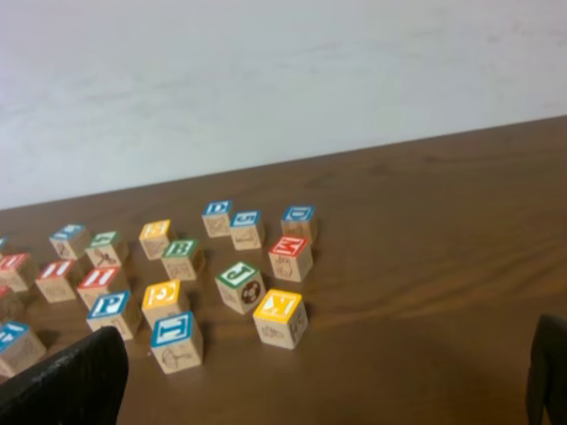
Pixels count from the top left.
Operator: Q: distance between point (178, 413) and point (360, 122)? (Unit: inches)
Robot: I get 17.9 in.
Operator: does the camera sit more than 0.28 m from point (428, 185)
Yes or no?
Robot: yes
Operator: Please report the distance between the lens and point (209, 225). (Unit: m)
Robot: About 0.464 m.
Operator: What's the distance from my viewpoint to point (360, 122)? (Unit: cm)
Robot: It's 59.3 cm away.
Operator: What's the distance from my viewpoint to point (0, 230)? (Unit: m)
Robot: Depth: 0.608 m.
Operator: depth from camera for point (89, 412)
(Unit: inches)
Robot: Close to 3.3 in.
